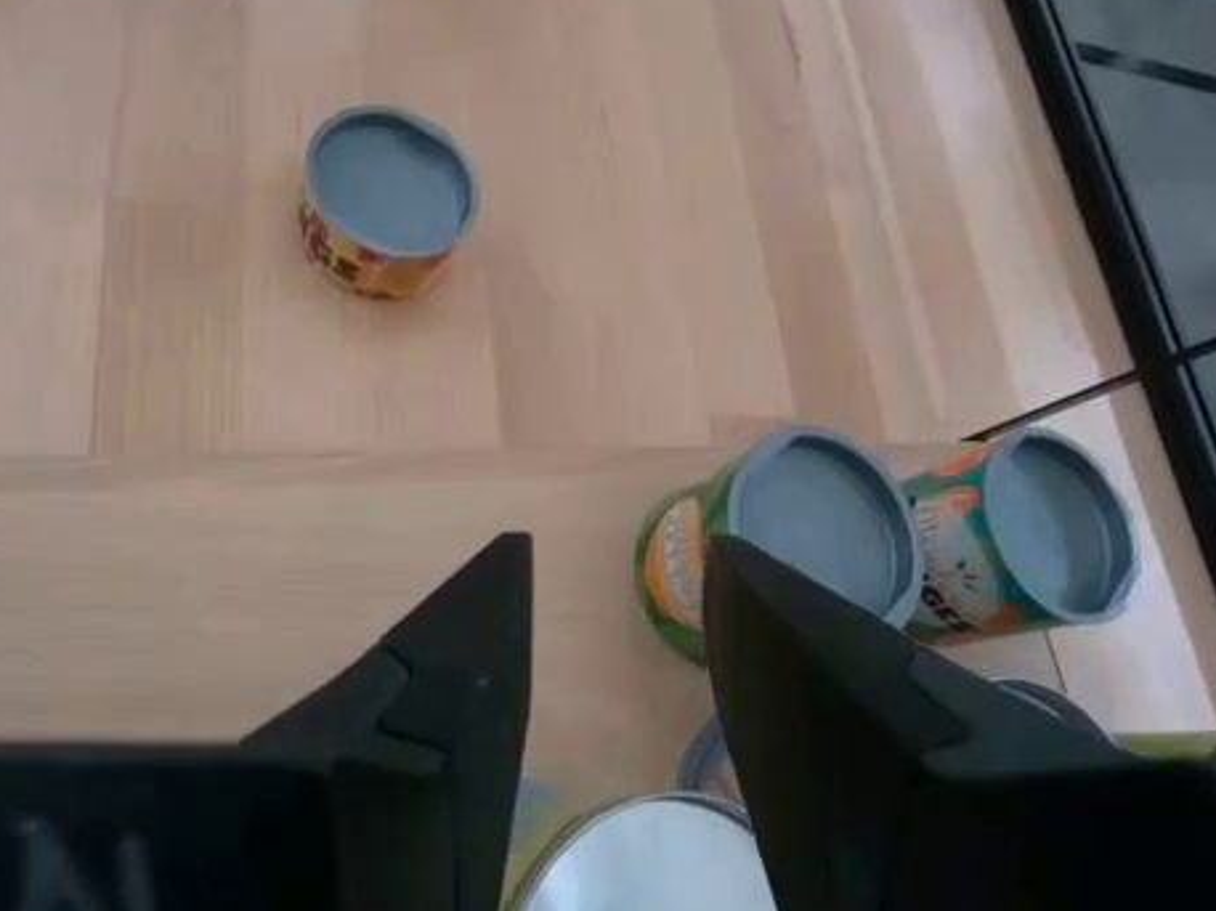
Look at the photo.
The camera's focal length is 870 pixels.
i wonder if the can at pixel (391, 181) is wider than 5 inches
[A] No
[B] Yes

A

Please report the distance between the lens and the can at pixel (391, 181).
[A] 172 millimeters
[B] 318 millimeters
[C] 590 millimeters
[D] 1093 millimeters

B

